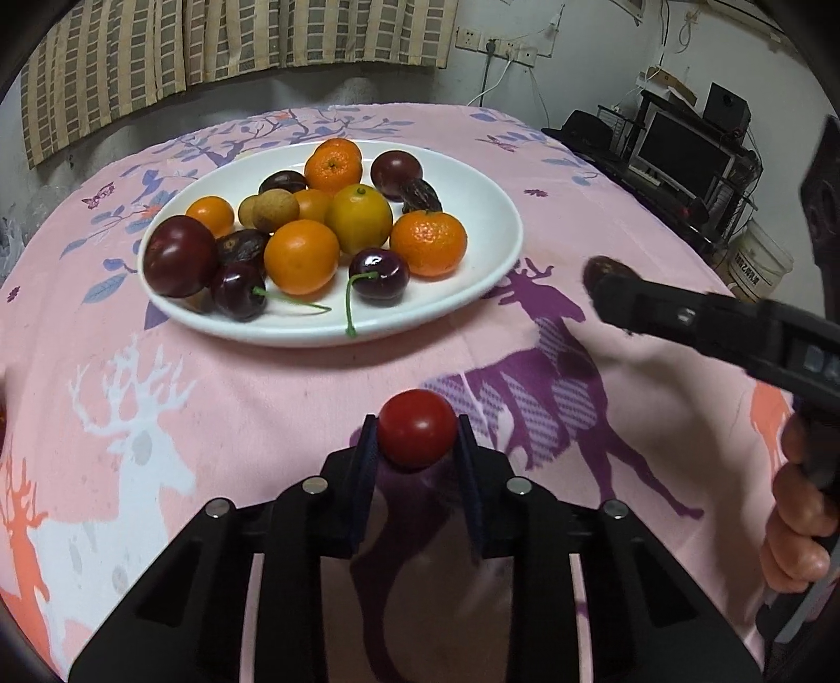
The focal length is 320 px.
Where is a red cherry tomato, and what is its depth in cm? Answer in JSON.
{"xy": [418, 434], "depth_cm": 10.5}
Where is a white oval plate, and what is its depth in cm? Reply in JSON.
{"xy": [473, 221], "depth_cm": 22.2}
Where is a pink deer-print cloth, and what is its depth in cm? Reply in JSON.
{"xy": [630, 421], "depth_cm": 14.5}
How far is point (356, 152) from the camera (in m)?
0.222
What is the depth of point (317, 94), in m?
0.743
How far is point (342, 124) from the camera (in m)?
0.392
